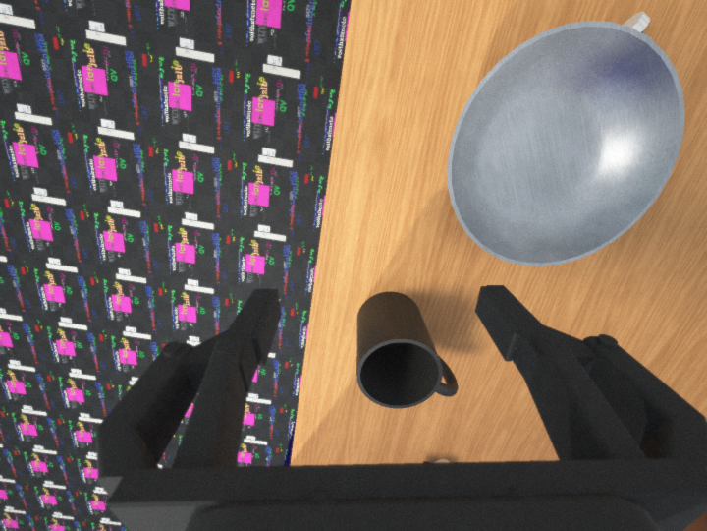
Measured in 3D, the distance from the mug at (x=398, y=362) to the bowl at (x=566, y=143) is 23.9 centimetres.
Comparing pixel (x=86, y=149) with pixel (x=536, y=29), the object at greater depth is pixel (x=86, y=149).
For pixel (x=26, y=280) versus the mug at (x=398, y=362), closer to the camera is the mug at (x=398, y=362).
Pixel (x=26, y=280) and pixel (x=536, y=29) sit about 168.1 centimetres from each other.
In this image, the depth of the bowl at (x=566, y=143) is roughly 23.9 centimetres.
